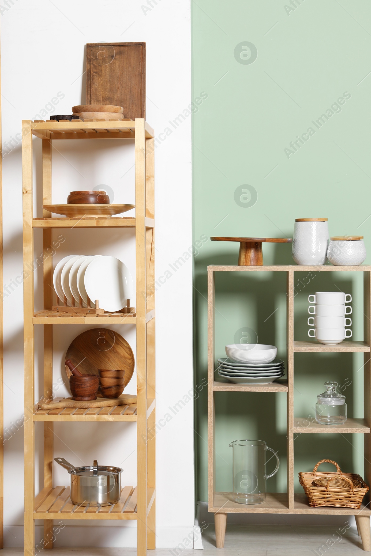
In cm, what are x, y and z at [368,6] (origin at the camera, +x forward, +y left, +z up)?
(249, -81, 121)

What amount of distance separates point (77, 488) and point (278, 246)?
52.1 inches

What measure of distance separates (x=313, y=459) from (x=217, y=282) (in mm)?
902

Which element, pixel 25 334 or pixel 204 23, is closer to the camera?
pixel 25 334

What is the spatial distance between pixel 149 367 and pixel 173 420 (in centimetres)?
25

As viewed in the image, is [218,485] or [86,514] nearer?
[86,514]

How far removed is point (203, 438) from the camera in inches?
101

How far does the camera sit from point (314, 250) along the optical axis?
225cm

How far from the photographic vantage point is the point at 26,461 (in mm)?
2041

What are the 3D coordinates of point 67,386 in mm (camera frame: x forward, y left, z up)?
(2367, 499, -460)

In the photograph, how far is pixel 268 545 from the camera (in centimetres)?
233

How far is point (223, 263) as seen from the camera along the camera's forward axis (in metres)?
2.55

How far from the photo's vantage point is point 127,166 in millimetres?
2347

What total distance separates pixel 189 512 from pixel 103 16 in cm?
210

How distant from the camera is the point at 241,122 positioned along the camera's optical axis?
2536 millimetres

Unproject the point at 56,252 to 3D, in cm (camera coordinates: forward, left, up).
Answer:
(237, 55, 11)

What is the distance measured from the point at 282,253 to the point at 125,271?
77 cm

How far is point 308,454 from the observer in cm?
254

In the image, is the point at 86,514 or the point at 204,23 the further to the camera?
the point at 204,23

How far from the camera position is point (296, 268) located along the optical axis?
223 cm

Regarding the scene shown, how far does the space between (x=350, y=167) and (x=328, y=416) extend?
1094mm
